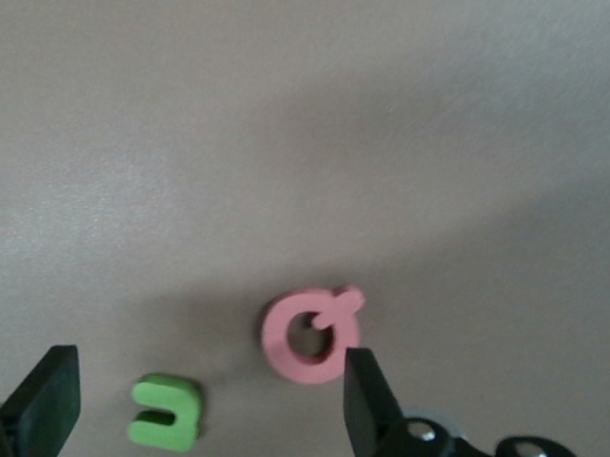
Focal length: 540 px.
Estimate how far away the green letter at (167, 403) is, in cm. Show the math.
True span: about 2.6 cm
Endpoints: (160, 447), (172, 376)
Span in the image = sqrt((172 - 160)^2 + (447 - 376)^2) = 72 px
Depth = focal length * true span / span in the image = 540 * 2.6 / 72 = 19.5 cm
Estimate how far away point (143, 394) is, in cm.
19.0
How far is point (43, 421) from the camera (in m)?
0.127
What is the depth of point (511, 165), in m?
0.183
